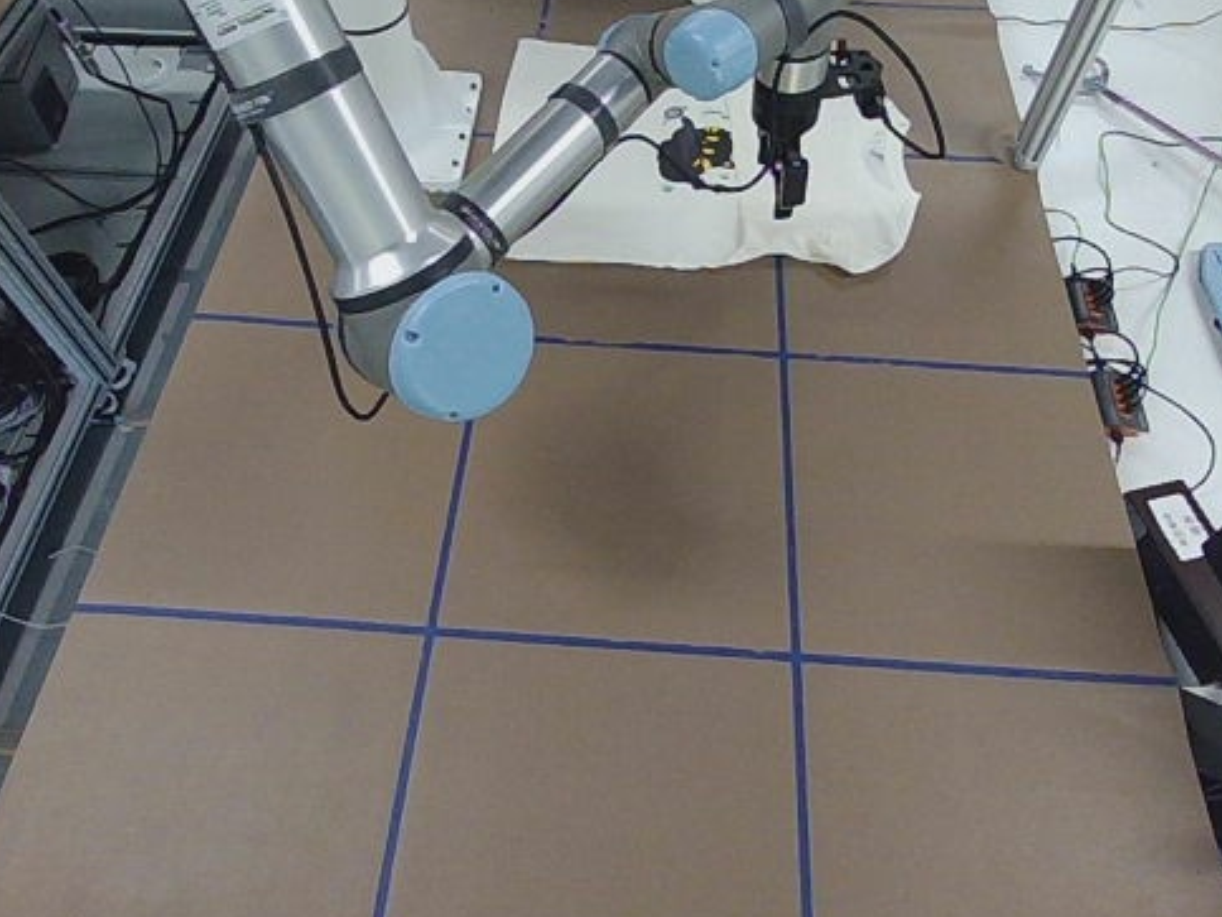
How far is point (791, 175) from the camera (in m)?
1.011
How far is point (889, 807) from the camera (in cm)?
91.7
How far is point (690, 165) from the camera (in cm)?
143.0
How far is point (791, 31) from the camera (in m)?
0.862
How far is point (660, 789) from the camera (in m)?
0.926
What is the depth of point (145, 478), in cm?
112.3
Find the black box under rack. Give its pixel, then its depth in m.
(23, 112), 2.407 m
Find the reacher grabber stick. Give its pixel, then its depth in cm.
(1099, 82), 169.6 cm
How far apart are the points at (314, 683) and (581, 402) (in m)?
0.448
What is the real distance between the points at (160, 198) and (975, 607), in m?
2.195
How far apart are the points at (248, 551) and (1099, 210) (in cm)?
138.8
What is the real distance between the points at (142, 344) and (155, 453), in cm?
127.0
